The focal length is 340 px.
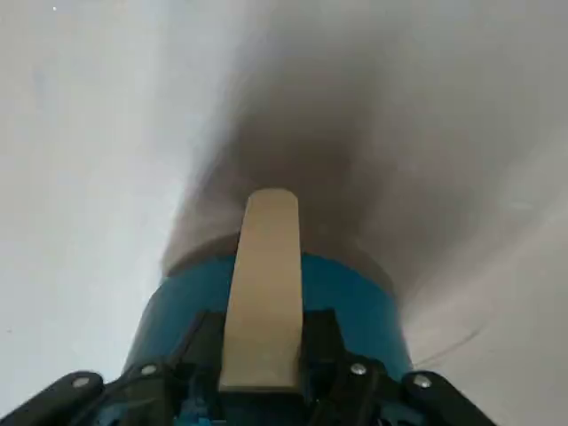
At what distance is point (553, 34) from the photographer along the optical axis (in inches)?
7.16

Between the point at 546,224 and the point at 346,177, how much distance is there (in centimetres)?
16.3

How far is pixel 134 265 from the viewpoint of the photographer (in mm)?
287

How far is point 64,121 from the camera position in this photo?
21.1cm

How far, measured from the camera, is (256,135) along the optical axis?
0.714 feet

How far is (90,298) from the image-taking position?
31.4cm

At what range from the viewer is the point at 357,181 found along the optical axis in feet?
0.780

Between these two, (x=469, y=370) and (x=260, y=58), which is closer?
(x=260, y=58)

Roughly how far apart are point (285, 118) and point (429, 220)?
0.443 feet

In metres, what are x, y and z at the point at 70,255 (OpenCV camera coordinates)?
(-0.178, 0.032, 0.280)

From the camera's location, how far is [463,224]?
10.27 inches

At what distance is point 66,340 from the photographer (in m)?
0.354

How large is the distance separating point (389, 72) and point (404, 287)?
0.189 meters

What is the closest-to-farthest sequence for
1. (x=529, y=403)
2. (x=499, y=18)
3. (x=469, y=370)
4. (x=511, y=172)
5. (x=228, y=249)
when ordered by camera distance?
(x=499, y=18) → (x=511, y=172) → (x=228, y=249) → (x=469, y=370) → (x=529, y=403)

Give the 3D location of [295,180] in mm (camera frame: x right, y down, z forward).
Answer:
(6, -25, 238)

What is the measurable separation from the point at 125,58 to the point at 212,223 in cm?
12.2

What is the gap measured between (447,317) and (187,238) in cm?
25.5

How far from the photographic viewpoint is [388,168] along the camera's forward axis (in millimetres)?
231

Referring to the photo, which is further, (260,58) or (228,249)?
(228,249)

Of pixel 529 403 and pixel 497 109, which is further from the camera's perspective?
pixel 529 403

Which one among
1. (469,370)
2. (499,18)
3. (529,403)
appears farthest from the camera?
(529,403)

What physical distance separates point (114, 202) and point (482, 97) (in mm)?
254

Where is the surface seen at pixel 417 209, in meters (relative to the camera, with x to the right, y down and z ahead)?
(0.096, -0.006, 0.252)
